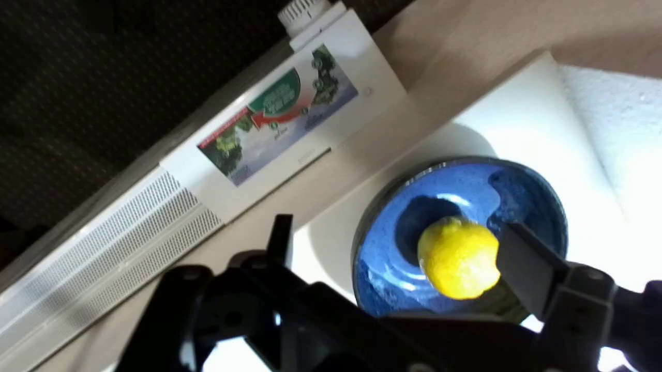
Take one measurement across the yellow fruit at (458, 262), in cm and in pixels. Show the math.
Real span ≈ 7.0 cm
Opposite edges: (456, 217), (460, 299)
Apparent span = sqrt((460 - 456)^2 + (299 - 217)^2) = 82 px
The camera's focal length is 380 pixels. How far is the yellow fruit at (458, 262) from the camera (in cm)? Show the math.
Depth = focal length * real span / apparent span = 380 * 7.0 / 82 = 32.4 cm
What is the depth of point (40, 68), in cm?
88.7
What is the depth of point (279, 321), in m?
0.097
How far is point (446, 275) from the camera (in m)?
0.314
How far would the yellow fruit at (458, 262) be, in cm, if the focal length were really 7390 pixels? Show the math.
Depth = focal length * real span / apparent span = 7390 * 7.0 / 82 = 630.9 cm
